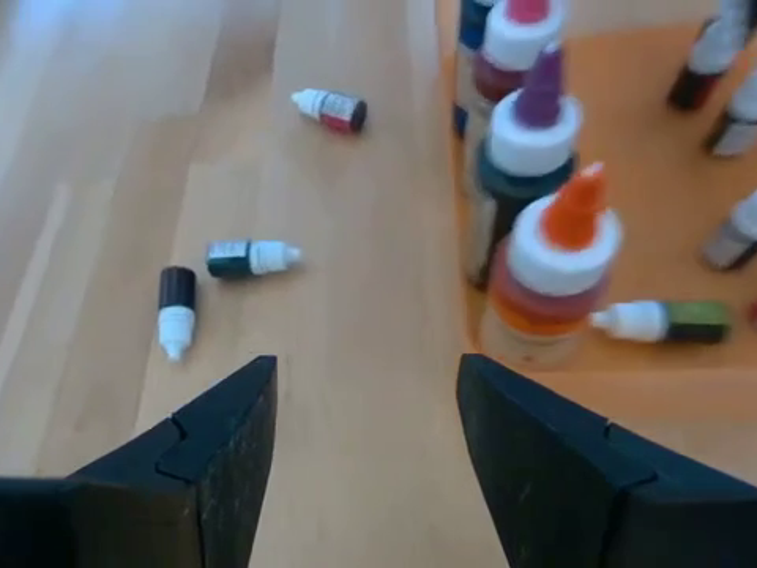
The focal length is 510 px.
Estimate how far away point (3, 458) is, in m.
0.25
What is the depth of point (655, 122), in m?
0.28
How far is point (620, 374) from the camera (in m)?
0.22
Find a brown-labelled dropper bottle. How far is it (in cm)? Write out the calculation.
Position in the image: (718, 44)
Edges: (691, 52), (725, 73)
Size in the image = sqrt((725 - 691)**2 + (73 - 52)**2) = 40 px
Actual size ~ 1.9 cm
Depth = focal length * actual size / size in the image = 510 * 1.9 / 40 = 24.2 cm
